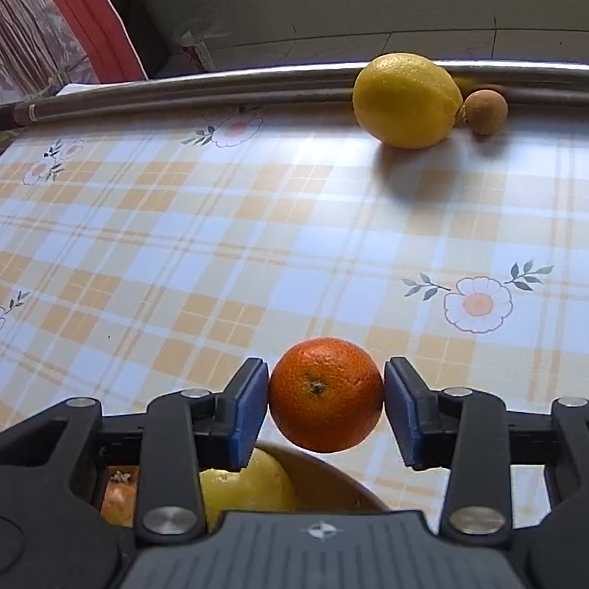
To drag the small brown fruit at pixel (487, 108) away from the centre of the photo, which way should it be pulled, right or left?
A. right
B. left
A. right

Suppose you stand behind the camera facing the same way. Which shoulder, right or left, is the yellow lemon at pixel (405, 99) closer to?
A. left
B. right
B. right

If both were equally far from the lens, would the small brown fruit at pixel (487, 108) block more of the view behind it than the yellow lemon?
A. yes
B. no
B. no

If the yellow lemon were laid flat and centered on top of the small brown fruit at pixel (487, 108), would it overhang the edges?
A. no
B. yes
B. yes

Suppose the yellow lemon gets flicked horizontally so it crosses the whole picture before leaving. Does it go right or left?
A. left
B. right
A. left

